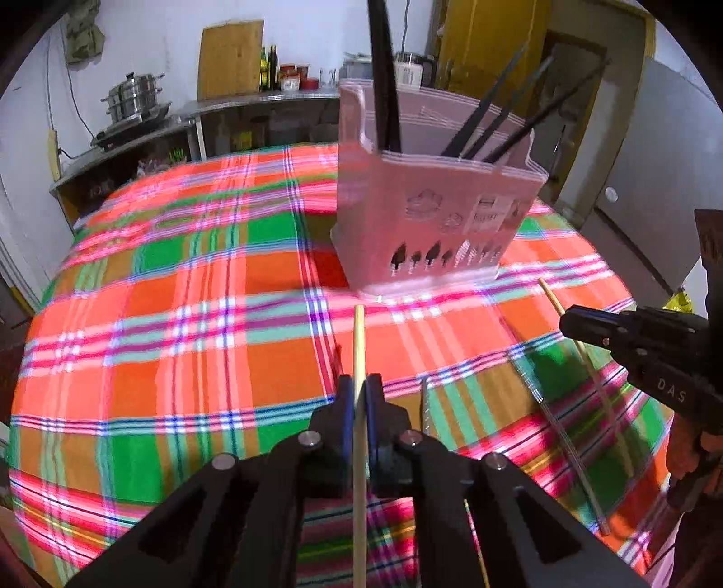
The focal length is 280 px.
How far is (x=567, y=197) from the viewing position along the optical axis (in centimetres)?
211.1

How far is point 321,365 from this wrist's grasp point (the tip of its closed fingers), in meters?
0.042

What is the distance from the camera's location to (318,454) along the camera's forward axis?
7.5cm

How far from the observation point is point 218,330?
17.0 cm

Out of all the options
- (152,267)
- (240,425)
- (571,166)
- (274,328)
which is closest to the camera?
(240,425)

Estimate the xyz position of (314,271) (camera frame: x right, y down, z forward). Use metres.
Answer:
(-0.033, -0.031, 0.215)

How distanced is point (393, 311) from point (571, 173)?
3113mm

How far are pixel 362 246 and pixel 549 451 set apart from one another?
0.627 ft

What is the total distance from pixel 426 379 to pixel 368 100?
7.93 inches

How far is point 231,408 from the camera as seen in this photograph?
14.2 cm

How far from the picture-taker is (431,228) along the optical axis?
0.169 meters

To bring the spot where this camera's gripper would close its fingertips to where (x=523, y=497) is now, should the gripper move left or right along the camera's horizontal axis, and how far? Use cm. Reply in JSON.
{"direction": "right", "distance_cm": 4.5}

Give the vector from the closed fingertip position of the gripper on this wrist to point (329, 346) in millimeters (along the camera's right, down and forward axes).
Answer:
(-18, -12, 45)

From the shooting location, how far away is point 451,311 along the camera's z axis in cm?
20.4

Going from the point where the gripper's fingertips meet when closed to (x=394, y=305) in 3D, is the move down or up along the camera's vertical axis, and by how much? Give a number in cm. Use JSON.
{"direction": "up", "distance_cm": 3.9}

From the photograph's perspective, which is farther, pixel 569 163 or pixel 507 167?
pixel 569 163

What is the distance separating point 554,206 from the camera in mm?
2166

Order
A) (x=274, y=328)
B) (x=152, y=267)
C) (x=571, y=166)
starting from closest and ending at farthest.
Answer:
(x=274, y=328), (x=152, y=267), (x=571, y=166)

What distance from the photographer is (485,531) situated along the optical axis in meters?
0.050

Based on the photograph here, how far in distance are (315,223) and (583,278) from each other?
316 mm

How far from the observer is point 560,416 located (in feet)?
0.499

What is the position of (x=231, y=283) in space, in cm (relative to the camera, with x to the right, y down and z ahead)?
(-9.5, -2.0, 19.5)

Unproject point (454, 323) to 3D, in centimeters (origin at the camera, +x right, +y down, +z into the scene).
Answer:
(7.2, 0.9, 19.7)

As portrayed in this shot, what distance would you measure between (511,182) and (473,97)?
157.3 centimetres

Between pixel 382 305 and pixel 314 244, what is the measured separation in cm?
8.3

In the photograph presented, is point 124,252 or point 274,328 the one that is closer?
point 274,328

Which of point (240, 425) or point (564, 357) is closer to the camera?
point (240, 425)
